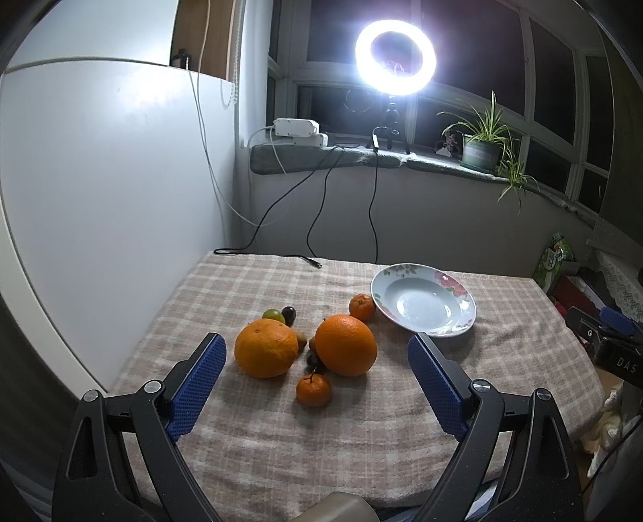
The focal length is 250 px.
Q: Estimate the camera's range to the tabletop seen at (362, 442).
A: 20.2 centimeters
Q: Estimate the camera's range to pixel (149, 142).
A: 28.4 centimeters
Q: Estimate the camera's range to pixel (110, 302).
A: 24.4 centimeters
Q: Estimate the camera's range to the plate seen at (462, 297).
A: 36.8 centimeters
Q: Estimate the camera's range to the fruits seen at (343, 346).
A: 25.3 centimeters
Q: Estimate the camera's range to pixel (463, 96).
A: 101.5 centimeters
